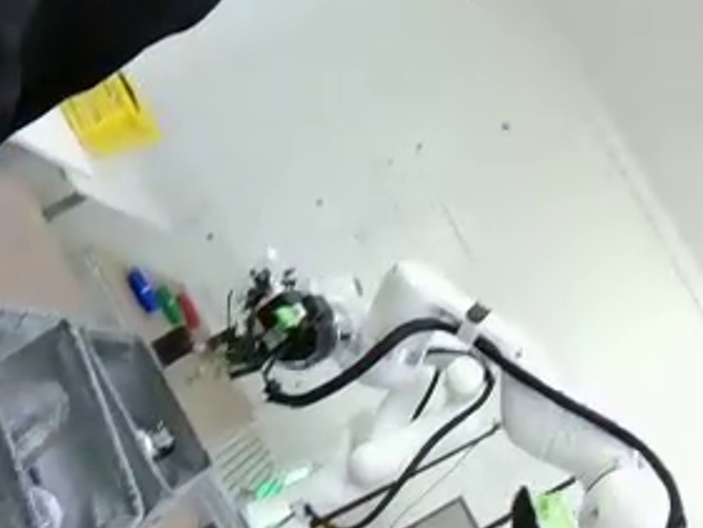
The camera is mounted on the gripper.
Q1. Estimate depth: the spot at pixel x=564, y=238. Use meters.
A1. 3.622 m

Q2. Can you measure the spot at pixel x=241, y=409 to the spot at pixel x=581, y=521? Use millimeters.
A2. 1883 mm

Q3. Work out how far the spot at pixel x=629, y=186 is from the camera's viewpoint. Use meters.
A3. 3.586 m

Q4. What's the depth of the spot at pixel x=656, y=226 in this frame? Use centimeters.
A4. 359.0 cm

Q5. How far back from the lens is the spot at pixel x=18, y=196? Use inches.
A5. 51.1 in

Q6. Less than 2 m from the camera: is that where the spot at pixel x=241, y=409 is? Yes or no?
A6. No

